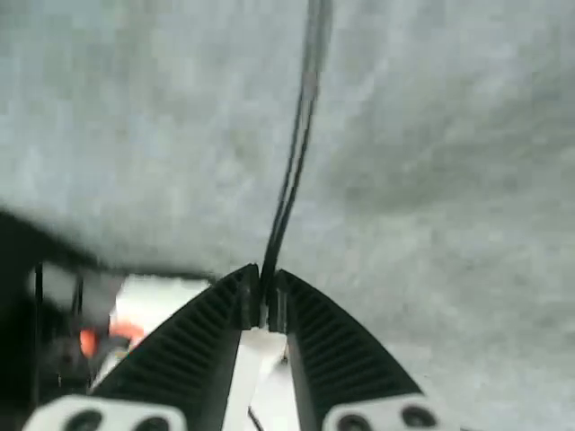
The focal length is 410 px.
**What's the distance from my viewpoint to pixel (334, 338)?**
0.096 metres

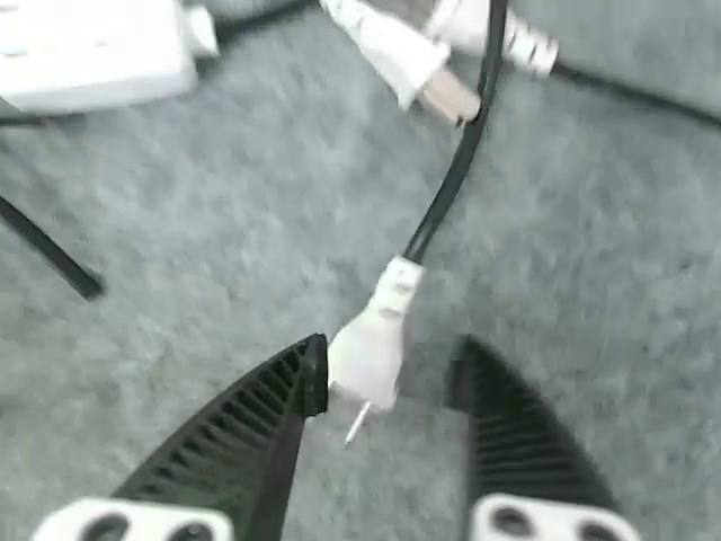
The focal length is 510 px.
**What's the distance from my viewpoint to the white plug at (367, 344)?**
0.136 metres

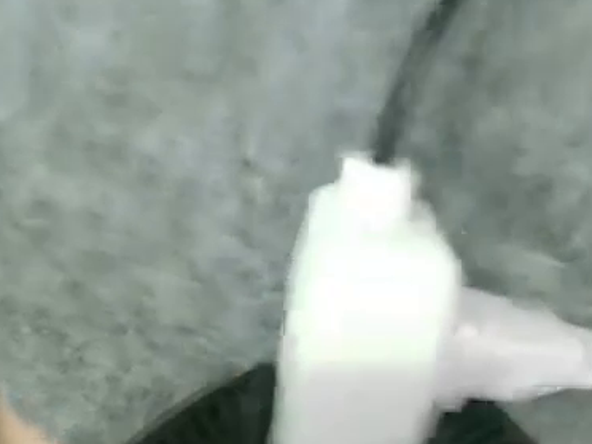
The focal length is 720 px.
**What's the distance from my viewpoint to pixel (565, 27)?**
0.105 metres

